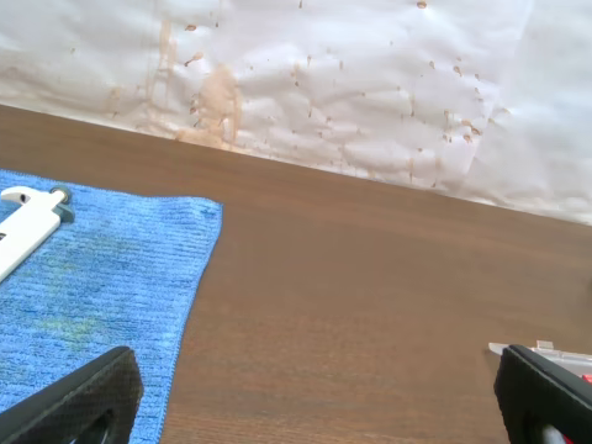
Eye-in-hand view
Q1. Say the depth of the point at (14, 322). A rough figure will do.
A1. Somewhere near 0.28 m.

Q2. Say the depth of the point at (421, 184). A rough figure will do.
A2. Somewhere near 0.63 m.

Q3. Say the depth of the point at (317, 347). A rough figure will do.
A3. Somewhere near 0.32 m.

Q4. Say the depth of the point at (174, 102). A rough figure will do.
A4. Somewhere near 0.59 m.

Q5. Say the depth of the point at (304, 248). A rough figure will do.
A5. Somewhere near 0.43 m.

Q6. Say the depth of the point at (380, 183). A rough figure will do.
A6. Somewhere near 0.62 m.

